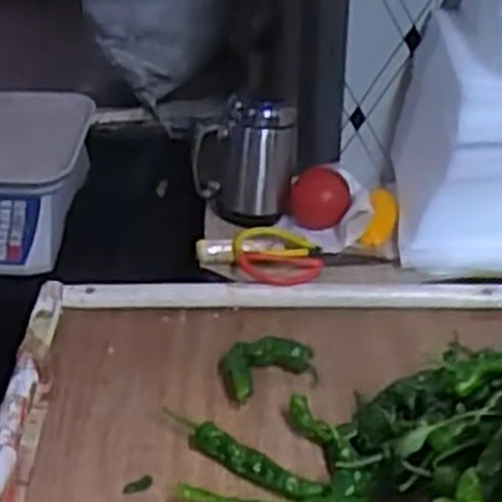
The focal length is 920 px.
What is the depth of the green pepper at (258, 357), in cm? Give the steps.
Edges: (223, 381), (311, 348)
Physical span ≈ 8.8 cm
Span in the image = sqrt((311 - 223)^2 + (381 - 348)^2) = 94 px
Depth = focal length * physical span / span in the image = 920 * 8.8 / 94 = 86.1 cm
